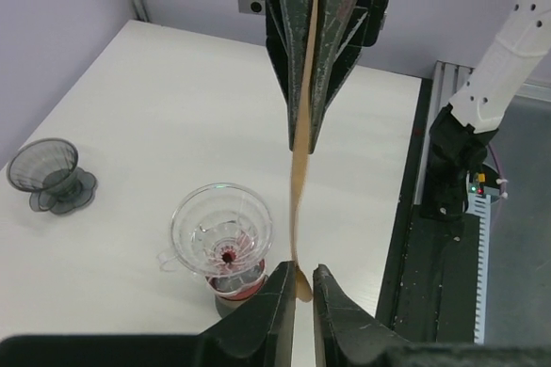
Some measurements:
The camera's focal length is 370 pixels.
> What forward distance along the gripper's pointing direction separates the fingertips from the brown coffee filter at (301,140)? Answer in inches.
I'd say 1.7 inches.
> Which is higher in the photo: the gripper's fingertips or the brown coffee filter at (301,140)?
In the photo, the brown coffee filter at (301,140) appears higher than the gripper's fingertips.
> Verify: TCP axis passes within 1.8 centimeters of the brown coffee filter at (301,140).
no
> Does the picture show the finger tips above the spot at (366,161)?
No.
